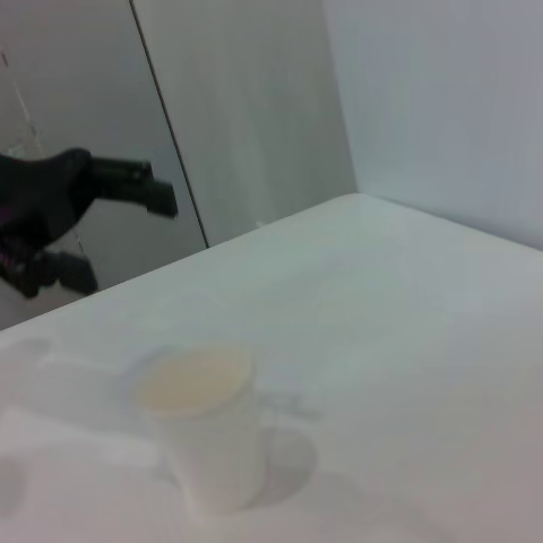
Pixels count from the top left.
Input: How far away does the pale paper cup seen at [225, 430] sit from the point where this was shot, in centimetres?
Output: Close to 38.6 cm.
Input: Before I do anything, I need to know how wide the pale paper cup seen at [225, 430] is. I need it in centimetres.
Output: About 5.9 cm, judging by the image.
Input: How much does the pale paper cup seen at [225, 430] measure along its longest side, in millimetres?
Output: My estimate is 100 mm.
